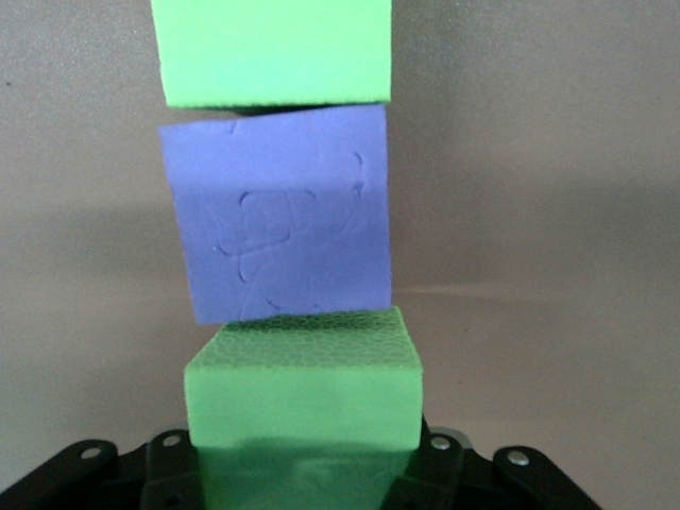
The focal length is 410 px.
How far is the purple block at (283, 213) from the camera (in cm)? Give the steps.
Actual size ~ 5.6 cm
Edges: (178, 223), (387, 205)
Size in the image = sqrt((387 - 178)**2 + (223 - 205)**2) = 210 px
Distance from the camera = focal length * actual size / size in the image = 410 * 5.6 / 210 = 10.9 cm
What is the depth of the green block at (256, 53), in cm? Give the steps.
Actual size ~ 5.9 cm
Edges: (159, 53), (390, 53)
Size in the image = 390 - 159 = 231 px
Distance from the camera = focal length * actual size / size in the image = 410 * 5.9 / 231 = 10.5 cm
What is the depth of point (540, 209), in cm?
17.1
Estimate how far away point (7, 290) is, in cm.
19.1
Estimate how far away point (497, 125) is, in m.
0.162
